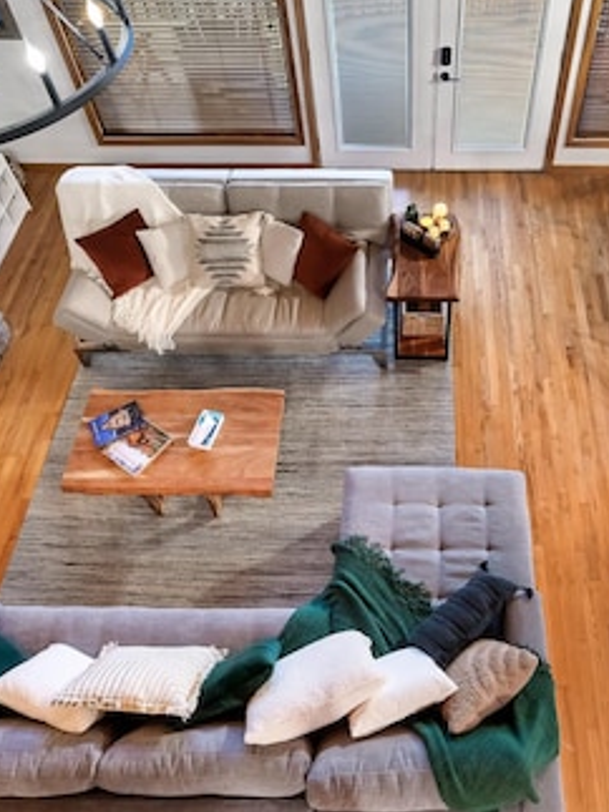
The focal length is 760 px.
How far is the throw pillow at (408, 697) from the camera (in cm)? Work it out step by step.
Endpoints: (348, 731), (454, 681)
Physical size ≈ 35.7 cm
Size in the image = √((454 - 348)² + (731 - 681)²) = 117 px
Depth = focal length · physical size / size in the image = 760 · 35.7 / 117 = 231.9 cm
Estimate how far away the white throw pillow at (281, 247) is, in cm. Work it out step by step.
Endpoints: (286, 222), (270, 283)
Physical size ≈ 33.6 cm
Size in the image = √((286 - 270)² + (283 - 222)²) = 63 px
Depth = focal length · physical size / size in the image = 760 · 33.6 / 63 = 405.3 cm
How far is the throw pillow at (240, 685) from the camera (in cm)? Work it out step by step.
Endpoints: (187, 722), (279, 638)
Physical size ≈ 39.2 cm
Size in the image = √((279 - 187)² + (722 - 638)²) = 125 px
Depth = focal length · physical size / size in the image = 760 · 39.2 / 125 = 238.3 cm
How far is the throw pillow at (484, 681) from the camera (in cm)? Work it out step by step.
Endpoints: (447, 730), (529, 649)
Physical size ≈ 35.5 cm
Size in the image = √((529 - 447)² + (730 - 649)²) = 115 px
Depth = focal length · physical size / size in the image = 760 · 35.5 / 115 = 234.6 cm
